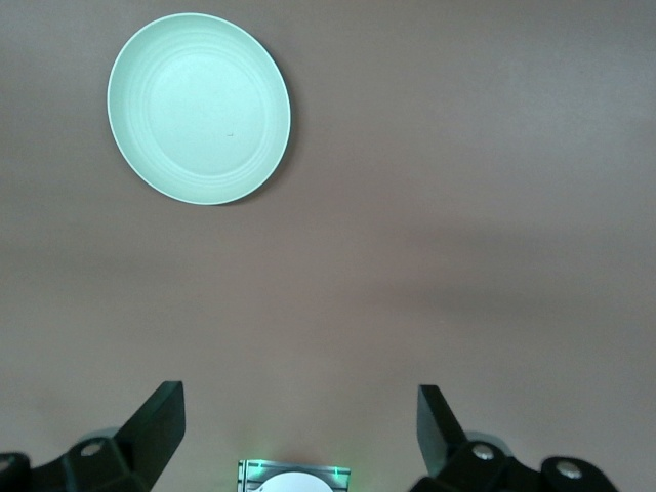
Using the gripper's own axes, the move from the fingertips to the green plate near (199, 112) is 6.1 inches left, 7.6 inches up and 14.6 inches forward.
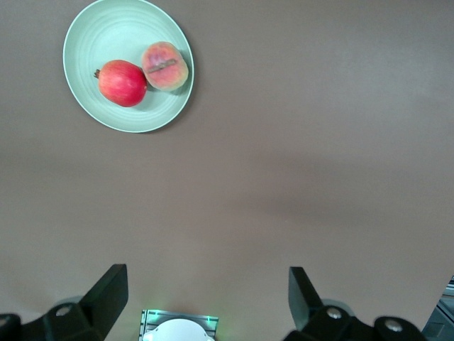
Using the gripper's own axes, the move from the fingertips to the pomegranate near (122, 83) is 6.2 inches left, 6.6 inches up and 11.7 inches forward.
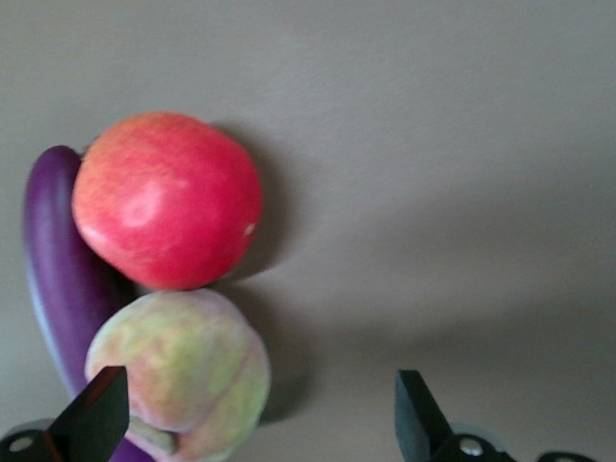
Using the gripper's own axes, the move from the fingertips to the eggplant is 3.8 inches left, 0.7 inches up and 2.4 inches forward.
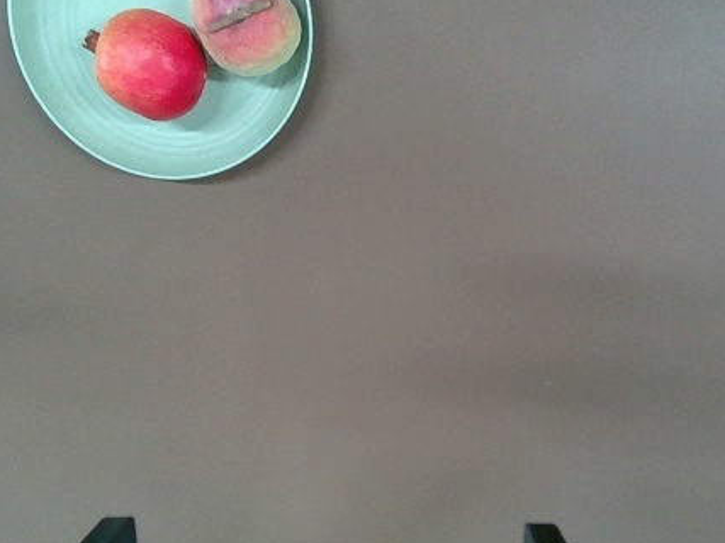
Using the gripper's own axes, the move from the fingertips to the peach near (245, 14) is 3.1 inches left, 8.6 inches up and 12.4 inches forward.
